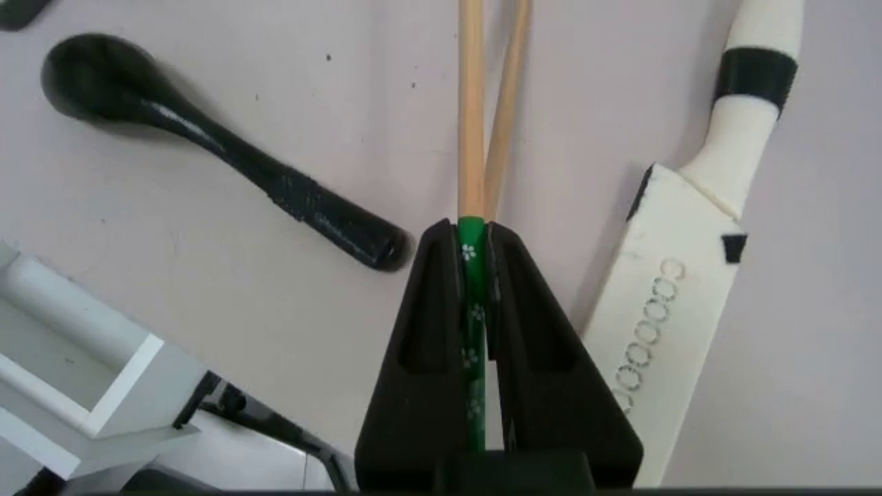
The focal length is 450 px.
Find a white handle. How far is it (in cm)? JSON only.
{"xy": [758, 68], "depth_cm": 19.5}
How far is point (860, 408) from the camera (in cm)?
18.5
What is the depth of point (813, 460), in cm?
17.8
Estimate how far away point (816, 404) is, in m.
0.18
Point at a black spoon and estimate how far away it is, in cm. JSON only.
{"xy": [105, 83], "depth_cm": 17.4}
